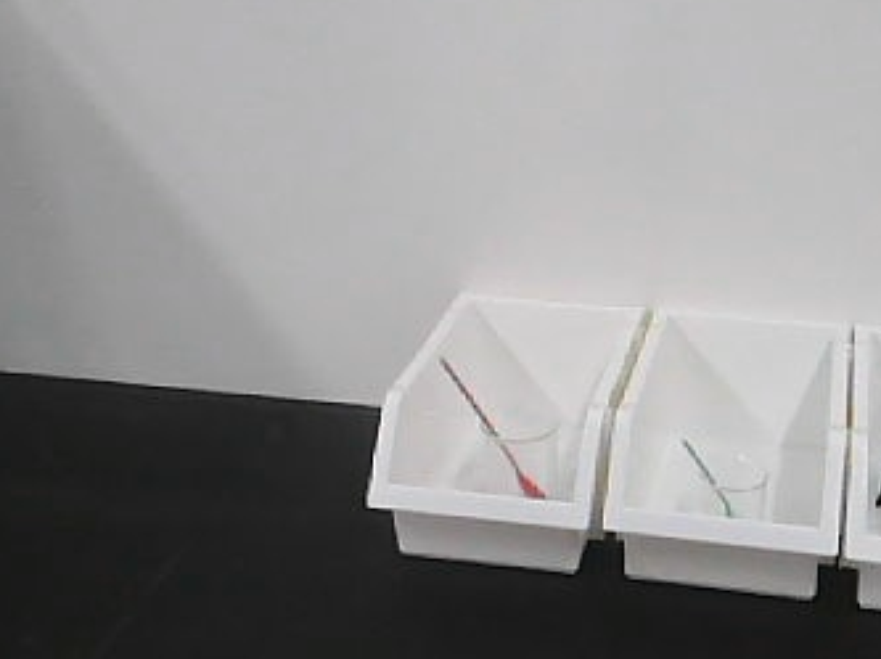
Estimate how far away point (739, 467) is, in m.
1.015
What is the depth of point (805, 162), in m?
0.967
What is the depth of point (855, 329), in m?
1.002
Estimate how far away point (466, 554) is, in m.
0.910
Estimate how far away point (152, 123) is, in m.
1.065
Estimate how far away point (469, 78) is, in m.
0.993
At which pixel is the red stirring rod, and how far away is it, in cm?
(530, 488), 99.2 cm
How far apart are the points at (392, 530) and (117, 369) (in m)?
0.396
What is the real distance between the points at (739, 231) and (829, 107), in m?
0.117
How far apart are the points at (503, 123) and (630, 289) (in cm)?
16.5
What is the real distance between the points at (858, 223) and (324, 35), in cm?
43.3
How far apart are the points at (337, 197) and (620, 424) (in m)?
0.333
